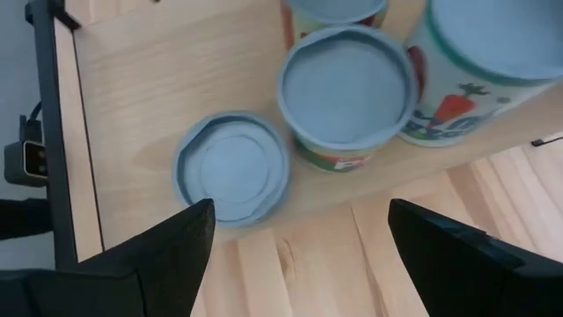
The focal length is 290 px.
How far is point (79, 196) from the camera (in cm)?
19.0
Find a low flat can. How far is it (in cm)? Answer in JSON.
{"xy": [230, 167], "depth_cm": 16.0}
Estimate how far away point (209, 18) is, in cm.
21.8
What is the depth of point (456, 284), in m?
0.073
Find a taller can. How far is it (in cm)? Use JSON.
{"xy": [347, 88], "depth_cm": 13.8}
